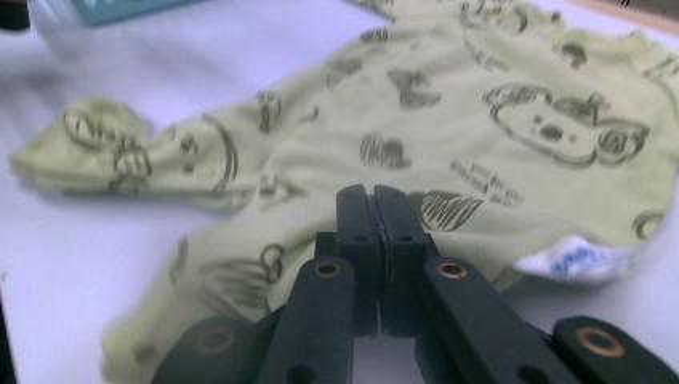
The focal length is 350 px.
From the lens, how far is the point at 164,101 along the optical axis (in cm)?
24.6

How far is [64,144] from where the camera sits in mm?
171

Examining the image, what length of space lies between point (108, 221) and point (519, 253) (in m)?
0.189

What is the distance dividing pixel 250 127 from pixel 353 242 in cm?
13.7

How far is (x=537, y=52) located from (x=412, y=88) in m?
0.115

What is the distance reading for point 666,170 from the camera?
7.37 inches

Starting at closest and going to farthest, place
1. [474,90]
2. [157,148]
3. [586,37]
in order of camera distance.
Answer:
[157,148], [474,90], [586,37]

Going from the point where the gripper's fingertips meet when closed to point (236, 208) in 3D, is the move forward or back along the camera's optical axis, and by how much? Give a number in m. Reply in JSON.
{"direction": "forward", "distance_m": 0.063}

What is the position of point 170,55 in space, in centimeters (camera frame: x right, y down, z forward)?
(-14.0, -11.3, 28.8)

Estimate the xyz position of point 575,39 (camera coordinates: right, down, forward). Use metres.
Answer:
(0.194, -0.124, 0.282)

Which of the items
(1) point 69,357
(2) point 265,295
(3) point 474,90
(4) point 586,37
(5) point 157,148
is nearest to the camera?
(2) point 265,295

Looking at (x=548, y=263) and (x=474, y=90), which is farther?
(x=474, y=90)

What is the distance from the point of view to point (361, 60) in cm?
26.6

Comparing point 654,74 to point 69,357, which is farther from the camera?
point 654,74

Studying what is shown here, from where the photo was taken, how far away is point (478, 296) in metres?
0.062

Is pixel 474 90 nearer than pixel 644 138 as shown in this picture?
No

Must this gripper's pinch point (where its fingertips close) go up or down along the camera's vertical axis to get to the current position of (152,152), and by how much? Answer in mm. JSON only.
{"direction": "up", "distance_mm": 25}

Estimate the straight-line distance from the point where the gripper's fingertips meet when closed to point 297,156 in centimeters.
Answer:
9.1

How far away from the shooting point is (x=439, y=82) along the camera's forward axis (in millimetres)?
254

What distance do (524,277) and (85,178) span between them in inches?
8.24

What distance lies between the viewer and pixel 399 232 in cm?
8.1

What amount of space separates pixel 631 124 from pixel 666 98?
43 mm

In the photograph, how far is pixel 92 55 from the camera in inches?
11.46

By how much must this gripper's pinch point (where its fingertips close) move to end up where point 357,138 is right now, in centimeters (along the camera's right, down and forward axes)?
(0.3, -3.8, 9.7)

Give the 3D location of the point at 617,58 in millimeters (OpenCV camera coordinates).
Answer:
(216, -102, 267)

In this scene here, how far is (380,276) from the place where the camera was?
80 millimetres

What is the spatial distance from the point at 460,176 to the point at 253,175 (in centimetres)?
11.2
